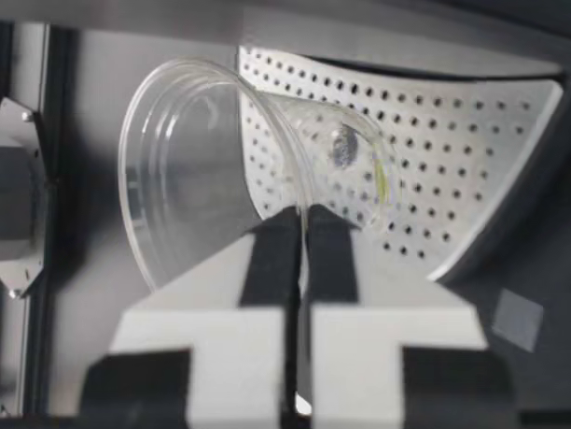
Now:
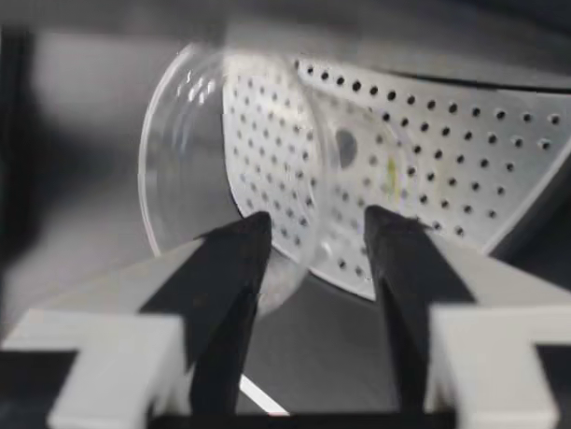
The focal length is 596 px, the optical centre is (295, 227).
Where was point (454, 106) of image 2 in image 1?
[439, 99]
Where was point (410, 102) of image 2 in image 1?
[400, 99]
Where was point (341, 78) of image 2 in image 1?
[340, 82]
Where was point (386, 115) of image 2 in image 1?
[381, 114]
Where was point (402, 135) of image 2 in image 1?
[395, 131]
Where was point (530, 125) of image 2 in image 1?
[504, 111]
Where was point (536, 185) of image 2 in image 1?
[513, 165]
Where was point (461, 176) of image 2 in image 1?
[448, 163]
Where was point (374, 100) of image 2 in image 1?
[370, 101]
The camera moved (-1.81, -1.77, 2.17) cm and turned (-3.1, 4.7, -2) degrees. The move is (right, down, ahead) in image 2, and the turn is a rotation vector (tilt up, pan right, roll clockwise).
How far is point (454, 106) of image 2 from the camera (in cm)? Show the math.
In image 1: (439, 99)
Lens distortion: small
Corrected for the turn = (439, 99) rotated by (3.1, -4.7, 2) degrees = (395, 72)
Shift in x = 395 - 454 = -59 px
Pixels from centre = 395 - 295 = 100 px
Depth = (focal length * move right - pixels from centre * move ahead) / shift = (596 * (-1.81) - 100 * 2.17) / (-59) = (-1078.76 - 217) / (-59) = -1295.76 / (-59) = 22.0 cm
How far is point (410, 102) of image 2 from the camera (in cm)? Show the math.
In image 1: (400, 99)
Lens distortion: small
Corrected for the turn = (400, 99) rotated by (3.1, -4.7, 2) degrees = (356, 69)
Shift in x = 356 - 410 = -54 px
Pixels from centre = 356 - 295 = 61 px
Depth = (focal length * move right - pixels from centre * move ahead) / shift = (596 * (-1.81) - 61 * 2.17) / (-54) = (-1078.76 - 132.37) / (-54) = -1211.13 / (-54) = 22.4 cm
